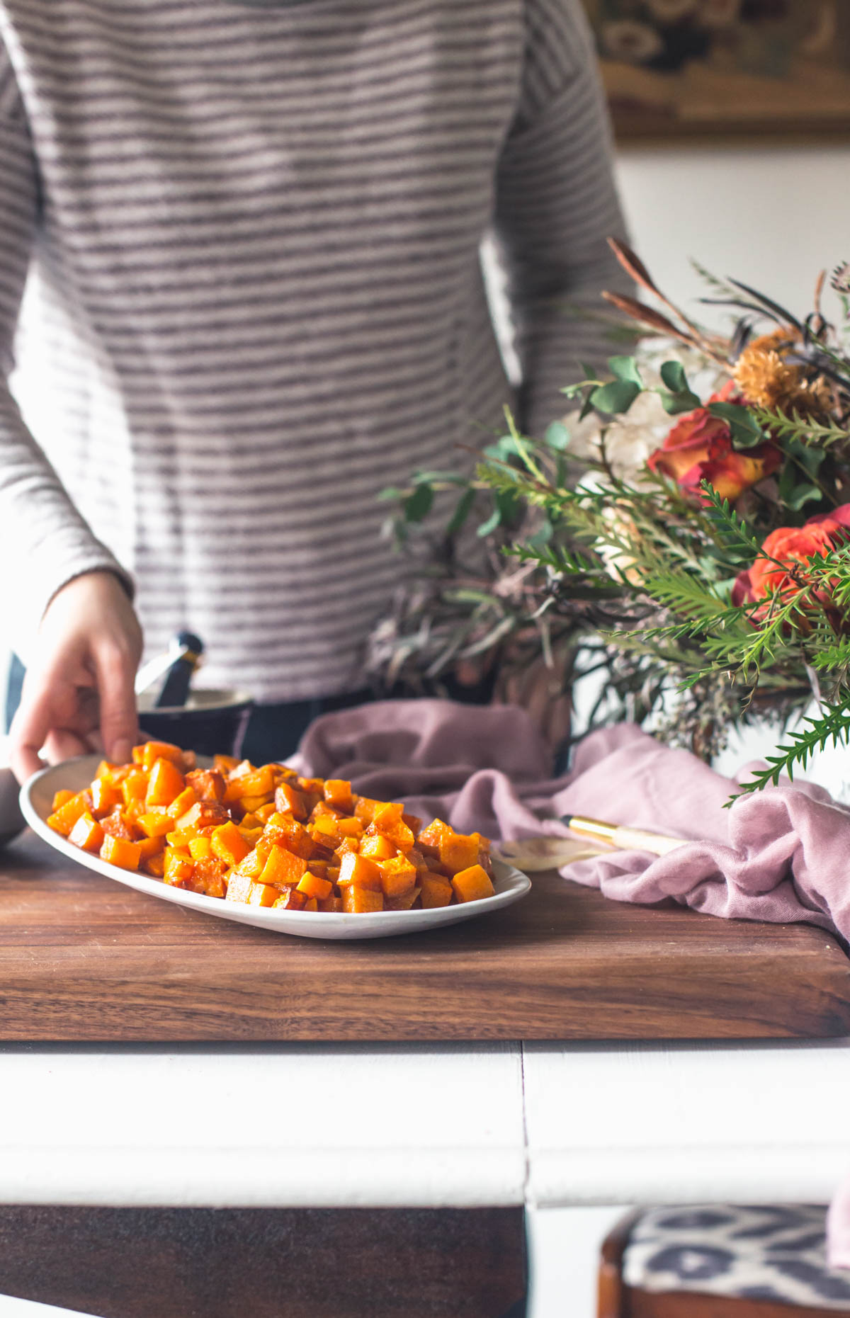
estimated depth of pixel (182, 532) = 1753 mm
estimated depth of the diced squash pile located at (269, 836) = 1074 mm
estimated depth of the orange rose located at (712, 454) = 1158 mm
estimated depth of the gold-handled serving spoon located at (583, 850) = 1220 mm
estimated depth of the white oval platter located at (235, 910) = 1038 mm
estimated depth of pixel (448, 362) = 1825 mm
